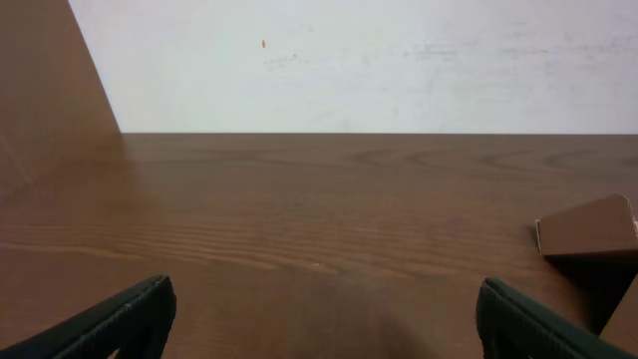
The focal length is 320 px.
### I'd like the distance from the camera to pixel (539, 280). Use inches. Digits only.
11.8

### checking depth order, pixel (623, 239) or pixel (56, 150) nearer the camera?
pixel (623, 239)

### From where this photo was taken, how far away is pixel (356, 33)? Use inches. Digits only.
20.3

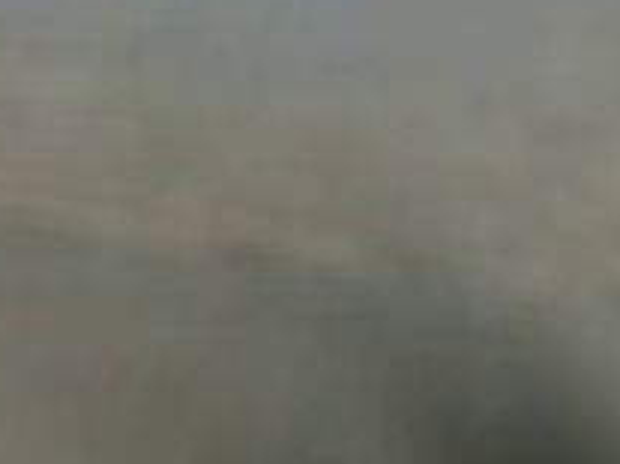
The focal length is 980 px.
### I'd like the distance from the camera to pixel (79, 240). Use inches. Digits only.
14.1

### checking depth order, pixel (253, 363) or pixel (381, 106) nearer the camera?
pixel (253, 363)

### From where this photo was taken, how far away is pixel (58, 217)? Use inches. Digits only.
14.4

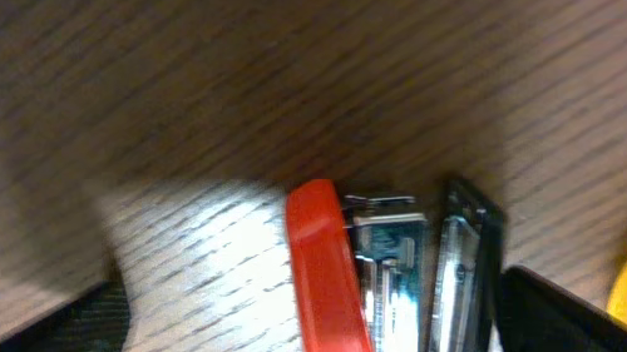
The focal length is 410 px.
### I'd like the distance from the camera to pixel (290, 137). Use inches. Digits only.
3.2

### checking depth order, pixel (463, 258) or pixel (33, 350) nearer the camera?
pixel (33, 350)

### From where this photo was taken, how far away is pixel (462, 282)? Use inches. Digits only.
3.5

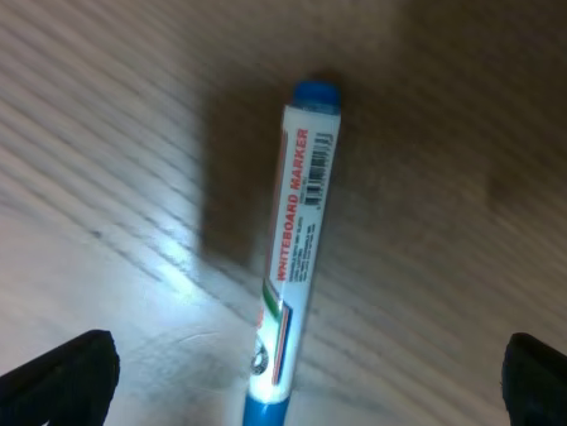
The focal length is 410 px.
### I'd like the distance from the camera to pixel (100, 51). Use inches. Digits only.
4.8

### checking depth order, pixel (397, 378) or pixel (555, 400) nearer the camera?
pixel (555, 400)

### From where this photo was taken, how far away is pixel (387, 39)? Use inches. Digits only.
4.6

